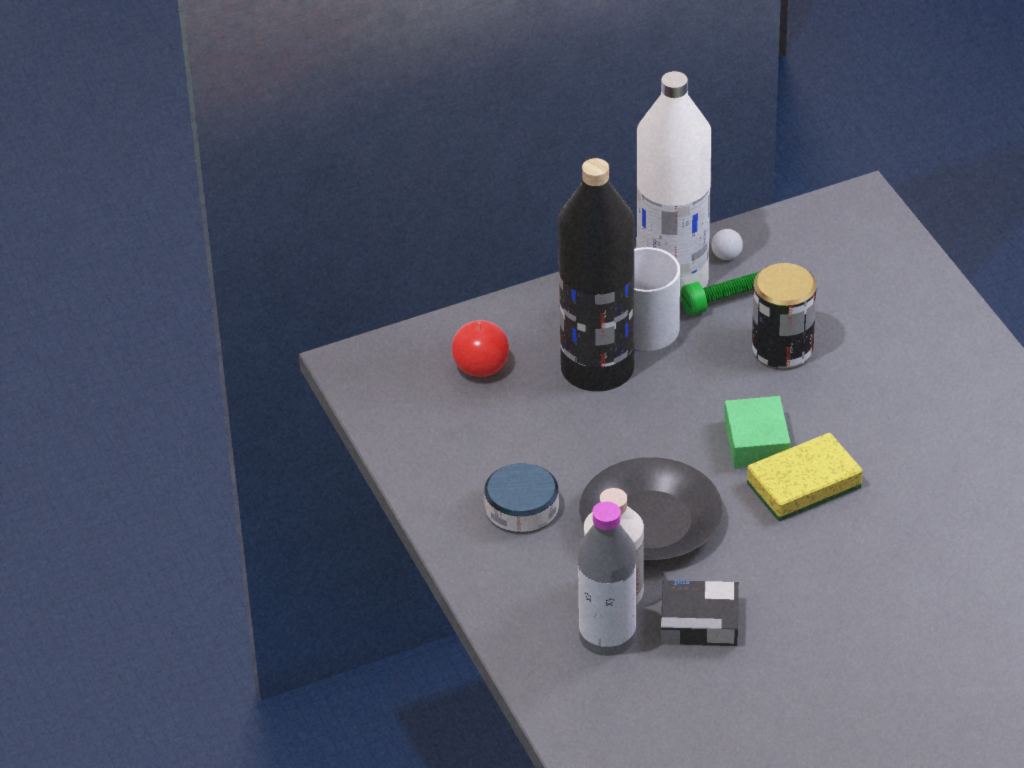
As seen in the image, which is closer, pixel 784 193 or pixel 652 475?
pixel 652 475

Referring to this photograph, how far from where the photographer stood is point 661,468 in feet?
13.22

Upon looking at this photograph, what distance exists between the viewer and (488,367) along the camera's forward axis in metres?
4.14

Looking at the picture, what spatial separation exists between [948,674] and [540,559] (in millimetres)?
481

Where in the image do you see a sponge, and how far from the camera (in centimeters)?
[804,476], 399.7 centimeters

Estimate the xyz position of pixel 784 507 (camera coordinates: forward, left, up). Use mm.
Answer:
(3973, -310, -140)

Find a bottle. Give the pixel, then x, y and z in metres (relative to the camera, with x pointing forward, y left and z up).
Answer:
(675, 180), at (4.127, -0.193, 0.240)

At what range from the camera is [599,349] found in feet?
13.46

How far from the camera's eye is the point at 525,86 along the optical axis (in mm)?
4496

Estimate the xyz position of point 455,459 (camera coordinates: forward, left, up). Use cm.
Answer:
(407.2, 6.6, -8.8)

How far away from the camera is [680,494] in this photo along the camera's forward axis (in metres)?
4.01

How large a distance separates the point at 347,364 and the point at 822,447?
587 mm

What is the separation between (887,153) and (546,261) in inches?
52.90

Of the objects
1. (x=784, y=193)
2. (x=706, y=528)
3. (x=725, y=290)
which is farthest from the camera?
(x=784, y=193)

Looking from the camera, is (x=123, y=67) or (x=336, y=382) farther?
(x=123, y=67)

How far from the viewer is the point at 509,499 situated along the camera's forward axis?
3973mm

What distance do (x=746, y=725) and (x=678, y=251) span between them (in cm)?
68.7

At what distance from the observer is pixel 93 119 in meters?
6.02

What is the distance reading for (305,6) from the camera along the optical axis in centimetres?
426.0
